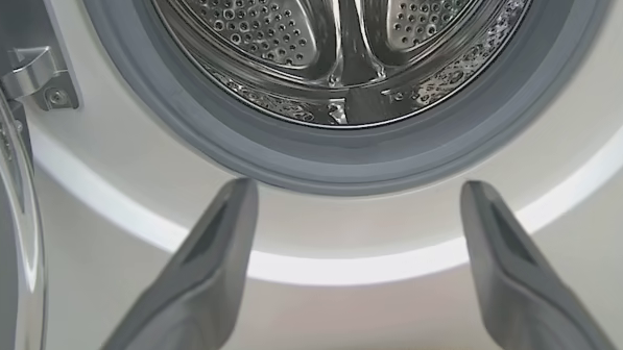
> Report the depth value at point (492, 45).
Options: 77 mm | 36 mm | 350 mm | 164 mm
350 mm
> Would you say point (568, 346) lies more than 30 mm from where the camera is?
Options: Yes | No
Yes
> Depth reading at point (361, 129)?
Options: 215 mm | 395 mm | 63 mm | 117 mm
395 mm
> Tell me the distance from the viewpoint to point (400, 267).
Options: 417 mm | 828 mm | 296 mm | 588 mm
417 mm
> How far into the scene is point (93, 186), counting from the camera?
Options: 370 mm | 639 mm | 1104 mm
370 mm
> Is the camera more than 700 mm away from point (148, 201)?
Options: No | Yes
No
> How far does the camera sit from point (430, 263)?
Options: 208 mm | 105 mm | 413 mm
413 mm
